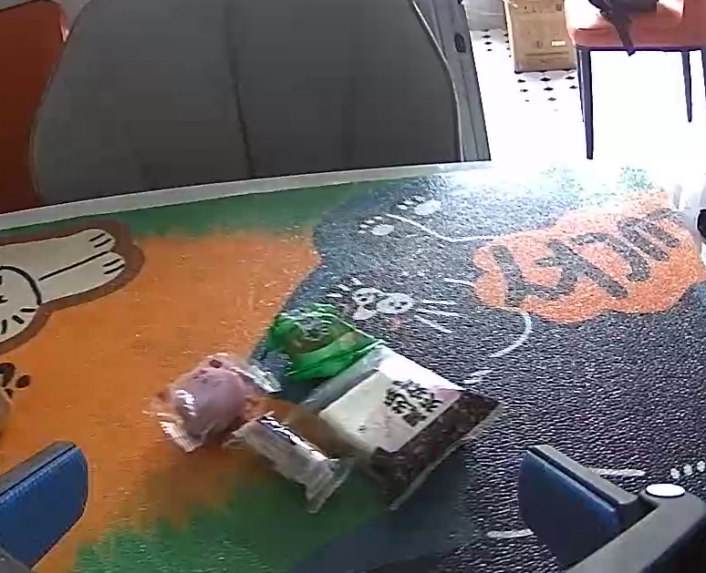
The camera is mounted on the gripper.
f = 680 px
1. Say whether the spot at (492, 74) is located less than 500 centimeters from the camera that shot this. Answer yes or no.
yes
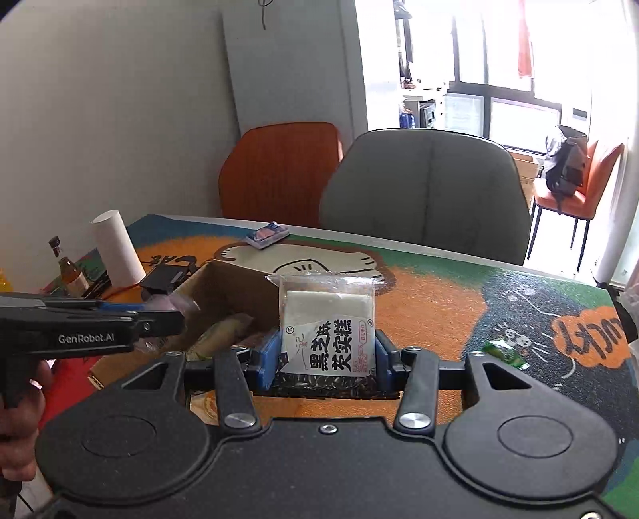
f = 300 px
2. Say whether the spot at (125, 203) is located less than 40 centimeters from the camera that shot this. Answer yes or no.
no
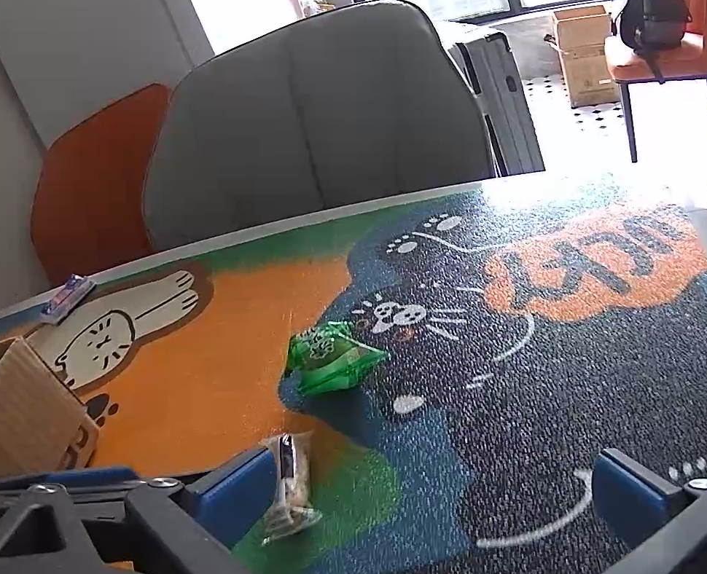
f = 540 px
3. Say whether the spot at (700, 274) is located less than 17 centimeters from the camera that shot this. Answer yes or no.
no
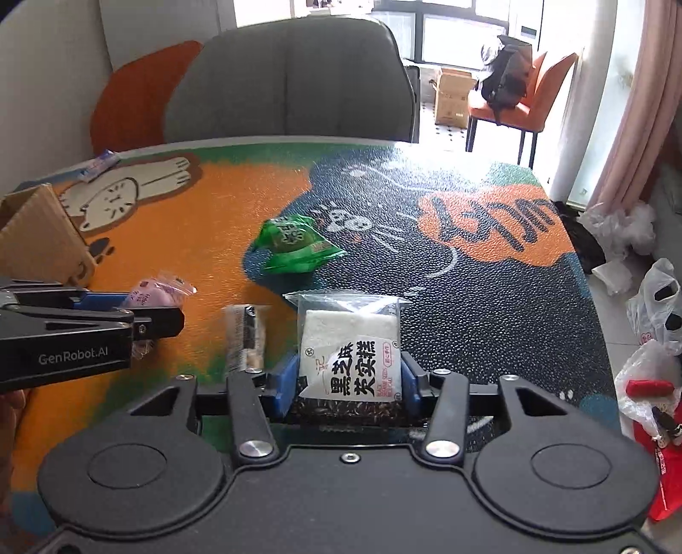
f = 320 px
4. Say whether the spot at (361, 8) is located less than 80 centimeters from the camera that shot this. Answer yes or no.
no
